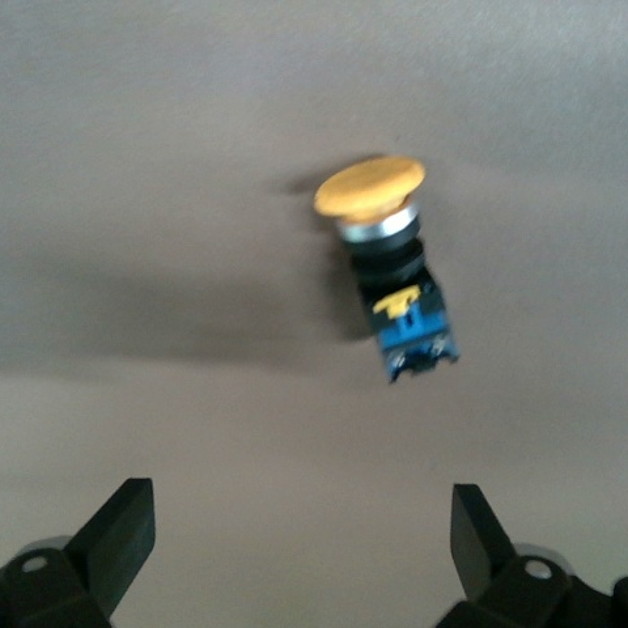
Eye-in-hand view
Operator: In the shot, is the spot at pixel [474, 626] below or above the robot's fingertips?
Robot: below
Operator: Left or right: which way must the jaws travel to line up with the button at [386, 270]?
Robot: right
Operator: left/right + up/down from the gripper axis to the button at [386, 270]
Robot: 29 millimetres right and 78 millimetres up
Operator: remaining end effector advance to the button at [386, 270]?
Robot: 25 millimetres
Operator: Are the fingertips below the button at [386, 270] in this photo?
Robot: yes
